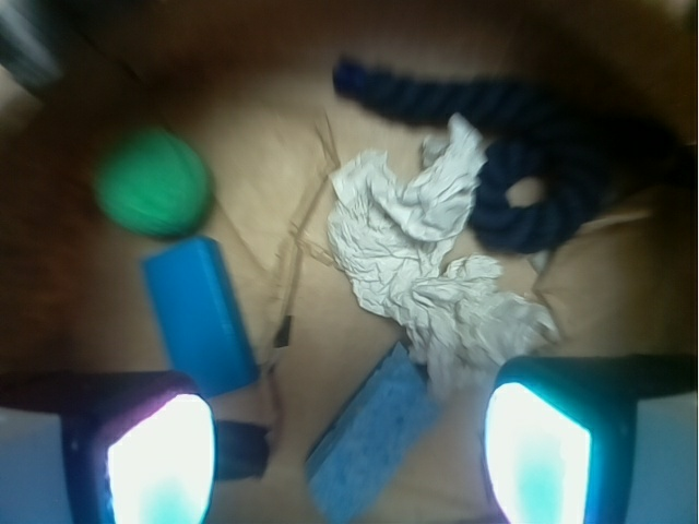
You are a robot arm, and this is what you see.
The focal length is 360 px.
Let me know the depth of the saturated-blue rectangular bar located at (198, 312).

14.0 cm

Let me know the depth of the green ball located at (152, 182).

12.5 cm

Let me know the depth of the point at (346, 63).

14.8 cm

Let me know the depth of the point at (246, 156).

15.6 cm

Let me know the depth of the point at (372, 304).

14.7 cm

Let me know the depth of the point at (464, 111).

13.1 cm

What depth would a depth sensor at the camera report for the point at (277, 426)?

15.6 cm

